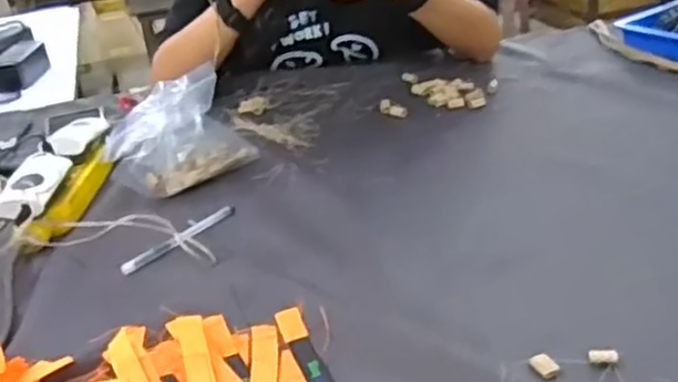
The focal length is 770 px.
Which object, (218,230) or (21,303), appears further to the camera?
(218,230)

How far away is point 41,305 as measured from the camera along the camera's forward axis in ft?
2.194

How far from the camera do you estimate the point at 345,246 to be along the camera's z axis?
27.42 inches

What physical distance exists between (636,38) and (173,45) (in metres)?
0.615

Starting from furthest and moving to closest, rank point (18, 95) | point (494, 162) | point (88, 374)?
1. point (18, 95)
2. point (494, 162)
3. point (88, 374)

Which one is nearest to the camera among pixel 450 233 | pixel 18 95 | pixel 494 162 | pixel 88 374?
pixel 88 374

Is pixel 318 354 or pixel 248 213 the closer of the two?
pixel 318 354

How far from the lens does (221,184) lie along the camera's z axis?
2.819 ft

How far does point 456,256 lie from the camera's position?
0.687 metres

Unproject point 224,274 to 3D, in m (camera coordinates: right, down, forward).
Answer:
(-0.104, 0.076, 0.693)

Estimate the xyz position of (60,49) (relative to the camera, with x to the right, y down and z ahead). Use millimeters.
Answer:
(-503, -255, 1400)

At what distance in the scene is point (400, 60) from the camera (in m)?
1.132

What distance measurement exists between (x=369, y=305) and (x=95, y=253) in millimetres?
281

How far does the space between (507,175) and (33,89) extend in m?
0.801

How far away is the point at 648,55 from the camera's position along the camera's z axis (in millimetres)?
1031

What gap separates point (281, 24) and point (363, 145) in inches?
7.95

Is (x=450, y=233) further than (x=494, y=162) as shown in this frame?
No

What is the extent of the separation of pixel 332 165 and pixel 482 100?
241 millimetres

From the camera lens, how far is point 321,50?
3.694 feet

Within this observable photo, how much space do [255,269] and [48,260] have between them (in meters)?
0.203

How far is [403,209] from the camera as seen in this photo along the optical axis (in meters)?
0.748

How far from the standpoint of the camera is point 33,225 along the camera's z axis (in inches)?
29.61

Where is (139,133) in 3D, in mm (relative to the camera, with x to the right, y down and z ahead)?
(-215, -62, 829)
